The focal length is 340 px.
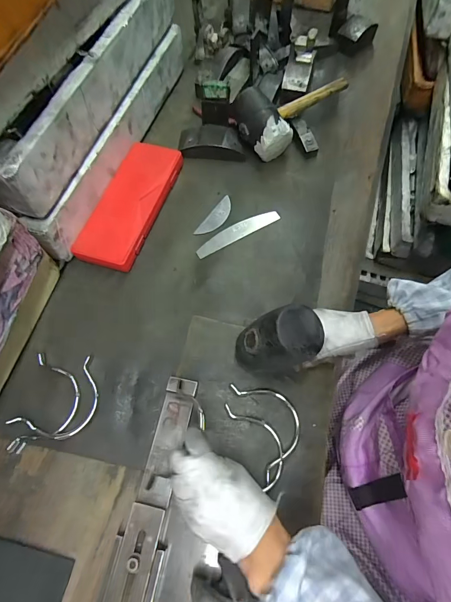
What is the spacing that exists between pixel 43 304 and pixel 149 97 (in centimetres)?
43.7

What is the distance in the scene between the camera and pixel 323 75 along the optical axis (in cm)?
77.1

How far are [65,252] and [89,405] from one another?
0.238 metres

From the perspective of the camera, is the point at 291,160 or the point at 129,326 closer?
the point at 129,326

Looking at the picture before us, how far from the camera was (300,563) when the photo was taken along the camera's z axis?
28.9 cm

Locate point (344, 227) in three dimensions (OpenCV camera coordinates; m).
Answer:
(0.207, -0.128, 0.587)

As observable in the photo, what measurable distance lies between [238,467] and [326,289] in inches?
12.10

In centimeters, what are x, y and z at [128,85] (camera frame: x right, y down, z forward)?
(-17.1, -38.0, 59.6)

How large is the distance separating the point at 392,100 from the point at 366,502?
773mm

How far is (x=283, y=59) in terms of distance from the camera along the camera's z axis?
771 millimetres

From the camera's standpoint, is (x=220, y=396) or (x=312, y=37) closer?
(x=220, y=396)

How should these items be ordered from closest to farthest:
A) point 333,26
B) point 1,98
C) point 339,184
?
point 1,98, point 339,184, point 333,26

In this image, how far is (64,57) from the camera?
1.510 ft

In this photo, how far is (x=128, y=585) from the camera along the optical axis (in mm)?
366

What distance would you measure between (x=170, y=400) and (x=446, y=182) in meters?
0.720

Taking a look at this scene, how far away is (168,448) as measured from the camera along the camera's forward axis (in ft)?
1.406

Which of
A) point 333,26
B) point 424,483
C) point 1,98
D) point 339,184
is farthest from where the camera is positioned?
point 333,26

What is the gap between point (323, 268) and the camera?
1.801 ft

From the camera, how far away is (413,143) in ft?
3.888

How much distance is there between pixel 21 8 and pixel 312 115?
0.517 m

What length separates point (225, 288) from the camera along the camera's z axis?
1.740 ft

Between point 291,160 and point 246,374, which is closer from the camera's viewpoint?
point 246,374

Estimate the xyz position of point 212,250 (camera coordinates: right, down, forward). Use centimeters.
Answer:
(-2.2, -8.5, 56.4)
